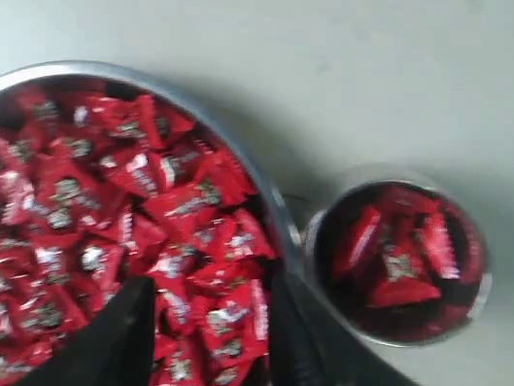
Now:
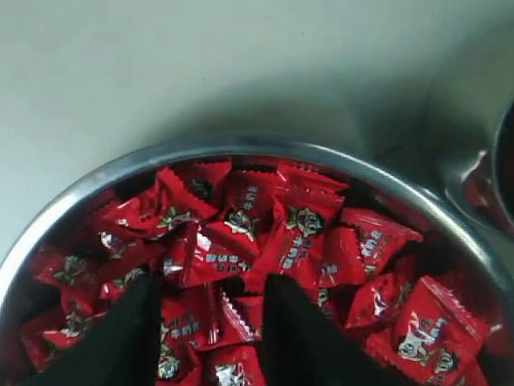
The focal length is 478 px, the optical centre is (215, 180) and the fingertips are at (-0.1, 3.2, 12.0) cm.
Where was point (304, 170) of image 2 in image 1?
[234, 164]
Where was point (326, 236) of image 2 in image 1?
[216, 213]
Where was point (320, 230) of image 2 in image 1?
[214, 205]
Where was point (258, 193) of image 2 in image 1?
[196, 158]
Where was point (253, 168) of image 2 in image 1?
[206, 143]
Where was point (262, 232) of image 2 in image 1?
[181, 182]
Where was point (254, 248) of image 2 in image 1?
[166, 186]
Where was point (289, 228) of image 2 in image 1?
[195, 189]
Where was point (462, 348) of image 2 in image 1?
[248, 346]
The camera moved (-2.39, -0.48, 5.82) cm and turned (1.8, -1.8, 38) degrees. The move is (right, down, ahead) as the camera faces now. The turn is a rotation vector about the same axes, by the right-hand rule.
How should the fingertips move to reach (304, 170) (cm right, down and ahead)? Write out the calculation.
In image 1: (234, 164)
Lens distortion: small
With the camera's turn undone = (234, 164) rotated by (-1.8, 1.8, -38) degrees = (239, 165)
Shift in x = 239 - 304 = -65 px
Pixels from centre = 239 - 215 = 24 px
Depth = (focal length * move right - pixels from centre * move ahead) / shift = (478 * (-2.39) - 24 * 5.82) / (-65) = (-1142.42 - 139.68) / (-65) = -1282.1 / (-65) = 19.7 cm
Right of the camera = (x - centre x) * depth / focal length = (304 - 215) * 19.7 / 478 = 3.7 cm
Down from the camera = (y - centre y) * depth / focal length = (170 - 180) * 19.7 / 478 = -0.4 cm
Offset = (right, down, depth) - fingertips = (3.7, -0.4, 19.7) - (-0.1, 3.2, 12.0) = (3.8, -3.6, 7.7) cm
Between the fingers? no
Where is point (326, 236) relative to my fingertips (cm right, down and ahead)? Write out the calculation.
In image 1: (216, 213)
Lens distortion: small
With the camera's turn undone = (216, 213) rotated by (-1.8, 1.8, -38) degrees = (255, 215)
Shift in x = 255 - 326 = -71 px
Pixels from centre = 255 - 215 = 40 px
Depth = (focal length * move right - pixels from centre * move ahead) / shift = (478 * (-2.39) - 40 * 5.82) / (-71) = (-1142.42 - 232.8) / (-71) = -1375.22 / (-71) = 19.4 cm
Right of the camera = (x - centre x) * depth / focal length = (326 - 215) * 19.4 / 478 = 4.5 cm
Down from the camera = (y - centre y) * depth / focal length = (236 - 180) * 19.4 / 478 = 2.3 cm
Offset = (right, down, depth) - fingertips = (4.5, 2.3, 19.4) - (-0.1, 3.2, 12.0) = (4.6, -0.9, 7.4) cm
Between the fingers? no
